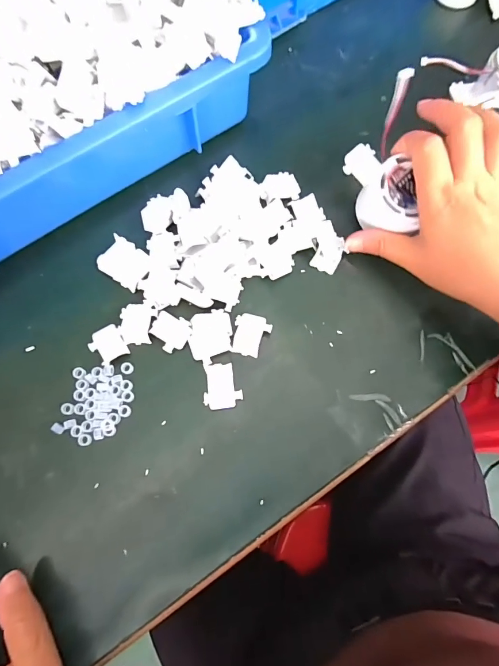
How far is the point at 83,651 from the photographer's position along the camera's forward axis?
0.832 ft

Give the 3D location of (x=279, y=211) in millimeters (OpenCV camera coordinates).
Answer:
(27, -109, 340)

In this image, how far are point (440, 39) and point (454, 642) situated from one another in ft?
1.872

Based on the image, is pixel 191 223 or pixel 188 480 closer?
pixel 188 480

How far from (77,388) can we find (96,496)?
0.083 metres

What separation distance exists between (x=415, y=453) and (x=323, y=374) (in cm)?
21.3

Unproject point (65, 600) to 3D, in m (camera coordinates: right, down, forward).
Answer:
(-0.130, 0.189, 0.267)

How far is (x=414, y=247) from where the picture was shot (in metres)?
0.288

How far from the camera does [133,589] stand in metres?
0.262

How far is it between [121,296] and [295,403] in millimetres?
172

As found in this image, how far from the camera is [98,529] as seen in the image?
0.276 metres

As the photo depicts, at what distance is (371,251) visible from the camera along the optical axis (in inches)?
12.38

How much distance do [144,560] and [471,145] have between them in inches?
14.38

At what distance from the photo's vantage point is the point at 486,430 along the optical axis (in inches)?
34.26

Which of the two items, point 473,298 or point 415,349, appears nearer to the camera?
point 473,298

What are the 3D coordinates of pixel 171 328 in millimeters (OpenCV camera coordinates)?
(-65, -4, 311)

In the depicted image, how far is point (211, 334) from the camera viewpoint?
0.310m

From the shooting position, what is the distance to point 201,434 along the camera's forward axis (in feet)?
0.957

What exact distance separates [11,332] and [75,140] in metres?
0.166

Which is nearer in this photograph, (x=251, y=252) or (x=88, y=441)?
(x=88, y=441)

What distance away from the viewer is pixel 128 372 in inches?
12.09
